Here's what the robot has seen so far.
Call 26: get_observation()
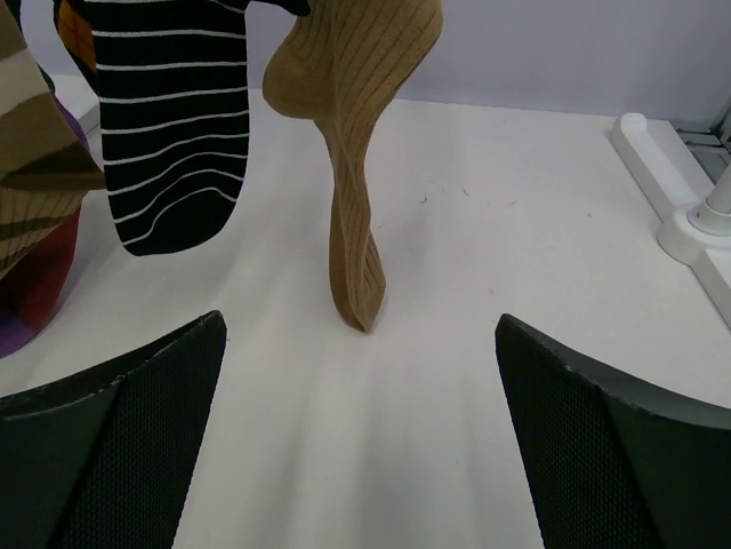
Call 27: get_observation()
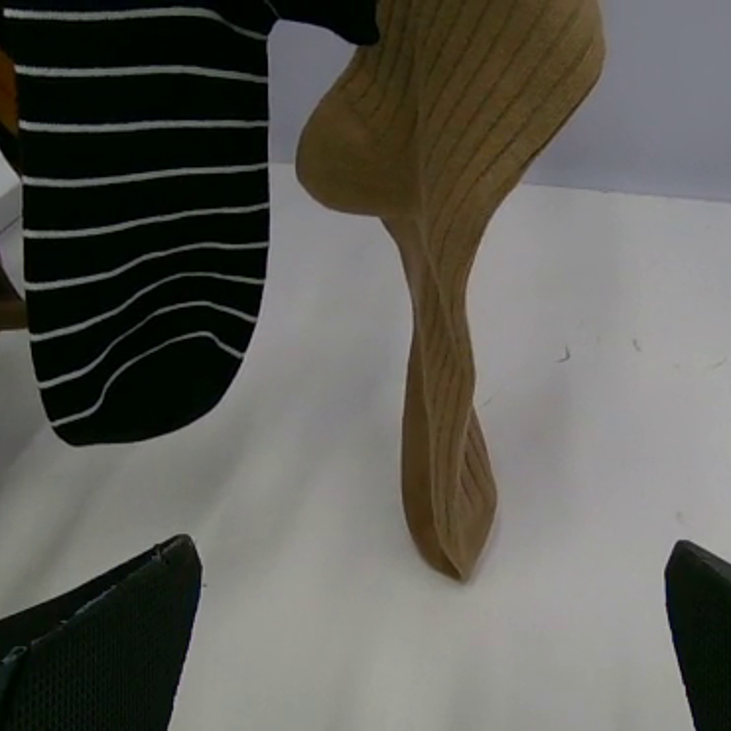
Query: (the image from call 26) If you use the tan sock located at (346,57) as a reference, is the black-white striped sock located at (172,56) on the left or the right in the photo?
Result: Left.
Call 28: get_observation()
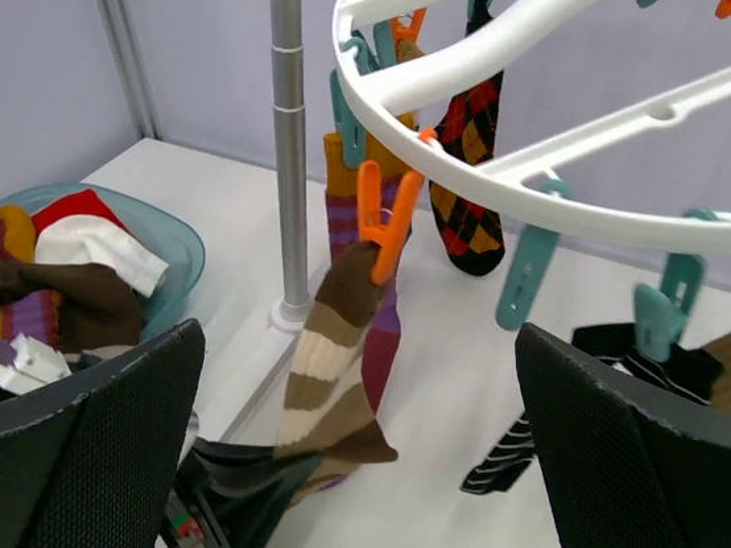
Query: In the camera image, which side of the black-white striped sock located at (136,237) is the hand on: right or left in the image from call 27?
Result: Right.
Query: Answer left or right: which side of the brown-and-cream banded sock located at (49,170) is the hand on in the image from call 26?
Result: Right.
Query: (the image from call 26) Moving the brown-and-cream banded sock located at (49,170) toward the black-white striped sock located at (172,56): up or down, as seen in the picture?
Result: Up.
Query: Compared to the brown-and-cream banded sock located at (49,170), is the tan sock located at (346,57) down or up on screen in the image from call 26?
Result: Up.
